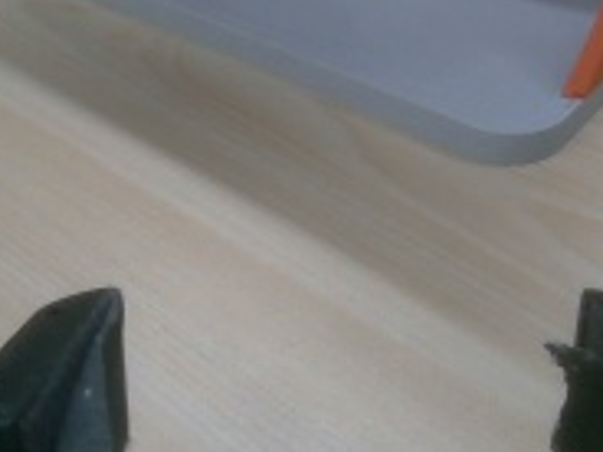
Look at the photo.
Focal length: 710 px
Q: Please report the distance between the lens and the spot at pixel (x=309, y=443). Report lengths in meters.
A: About 0.159 m from the camera.
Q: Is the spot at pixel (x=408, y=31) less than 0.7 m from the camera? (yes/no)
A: Yes.
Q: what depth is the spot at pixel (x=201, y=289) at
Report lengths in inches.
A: Close to 7.6 in.
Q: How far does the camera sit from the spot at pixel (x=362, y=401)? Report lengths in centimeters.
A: Looks like 16.6 cm.
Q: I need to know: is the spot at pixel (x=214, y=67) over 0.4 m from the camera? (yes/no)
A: No.
